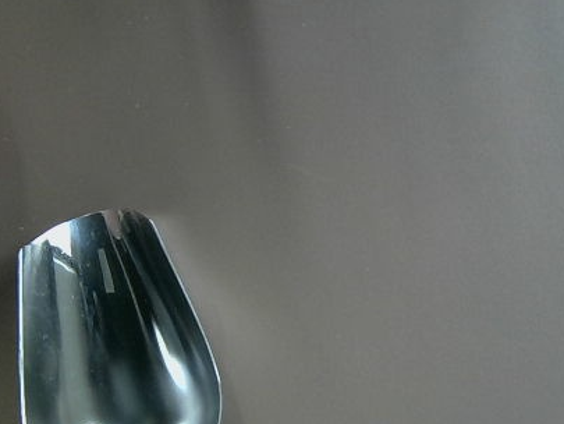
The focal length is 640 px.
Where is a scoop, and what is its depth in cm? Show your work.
Position in the image: (121, 398)
Opposite edges: (21, 409), (220, 409)
Apparent size = 220 - 21 = 199 px
Physical size ≈ 9.7 cm
Distance = focal length * physical size / apparent size = 640 * 9.7 / 199 = 31.2 cm
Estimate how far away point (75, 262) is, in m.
0.328
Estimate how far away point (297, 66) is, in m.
0.338
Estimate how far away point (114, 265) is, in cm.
32.8
